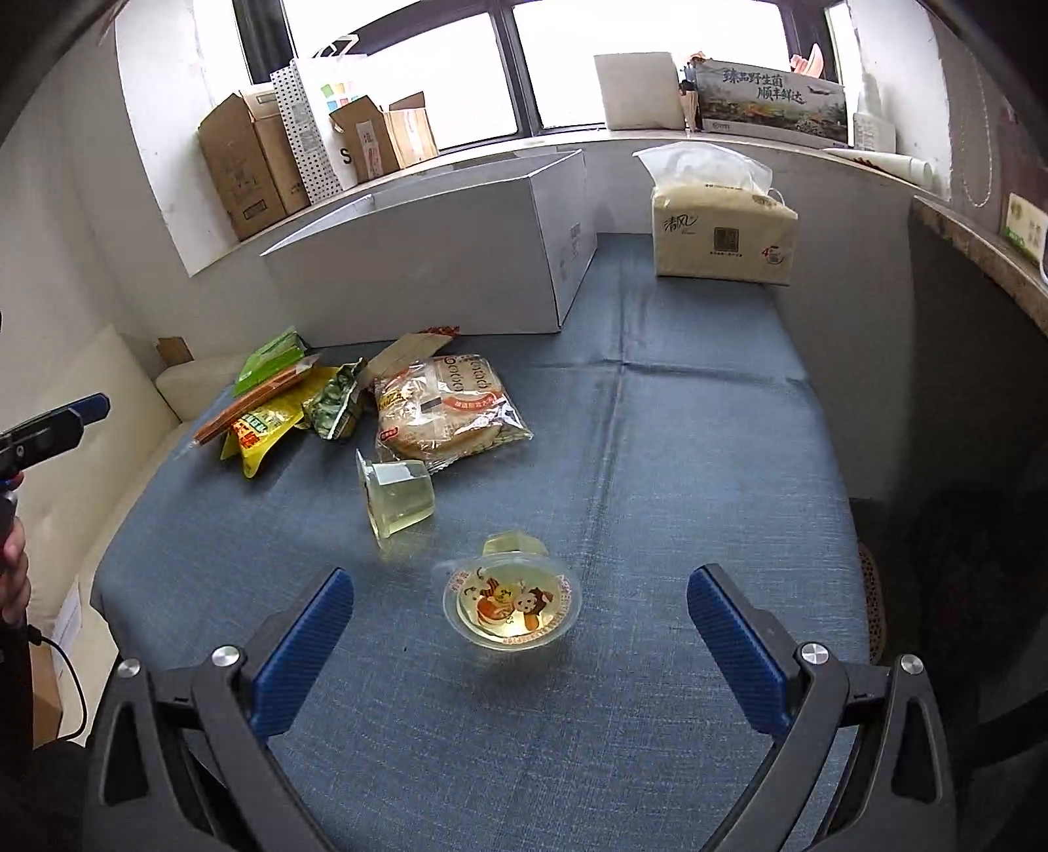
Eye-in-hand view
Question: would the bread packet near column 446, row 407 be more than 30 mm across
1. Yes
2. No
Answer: 1

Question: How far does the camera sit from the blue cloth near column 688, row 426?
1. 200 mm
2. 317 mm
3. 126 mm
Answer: 1

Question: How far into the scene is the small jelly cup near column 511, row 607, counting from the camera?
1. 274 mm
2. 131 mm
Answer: 2

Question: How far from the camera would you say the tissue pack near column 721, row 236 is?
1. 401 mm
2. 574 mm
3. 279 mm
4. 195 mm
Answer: 3

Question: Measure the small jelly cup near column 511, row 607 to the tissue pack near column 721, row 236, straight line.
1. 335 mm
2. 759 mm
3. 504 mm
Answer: 1

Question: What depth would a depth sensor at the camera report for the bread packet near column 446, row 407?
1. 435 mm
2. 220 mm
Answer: 2

